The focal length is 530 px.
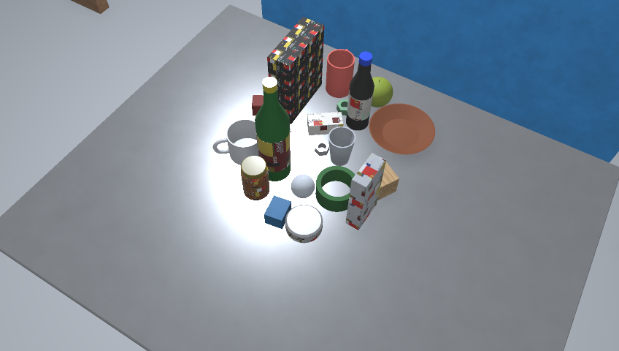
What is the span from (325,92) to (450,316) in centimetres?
68.2

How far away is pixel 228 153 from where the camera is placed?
1331 mm

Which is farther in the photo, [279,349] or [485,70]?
[485,70]

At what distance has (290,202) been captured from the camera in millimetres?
1226

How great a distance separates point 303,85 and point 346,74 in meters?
0.12

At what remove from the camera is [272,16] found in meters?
1.89

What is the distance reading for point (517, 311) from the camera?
112.5 cm

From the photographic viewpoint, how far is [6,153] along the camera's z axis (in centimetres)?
218.8

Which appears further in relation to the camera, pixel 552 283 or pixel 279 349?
pixel 552 283

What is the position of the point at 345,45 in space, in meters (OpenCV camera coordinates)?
(0.122, -0.438, 1.807)

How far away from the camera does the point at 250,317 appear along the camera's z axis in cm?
110.9

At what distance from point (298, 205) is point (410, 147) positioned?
1.131 feet

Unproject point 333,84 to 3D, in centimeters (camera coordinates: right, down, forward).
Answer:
(6.5, -24.2, 142.6)

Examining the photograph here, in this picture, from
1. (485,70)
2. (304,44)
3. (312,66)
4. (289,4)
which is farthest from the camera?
(289,4)

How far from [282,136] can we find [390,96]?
1.230 feet

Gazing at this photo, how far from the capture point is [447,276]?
1.17 metres

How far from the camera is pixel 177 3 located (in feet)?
9.02
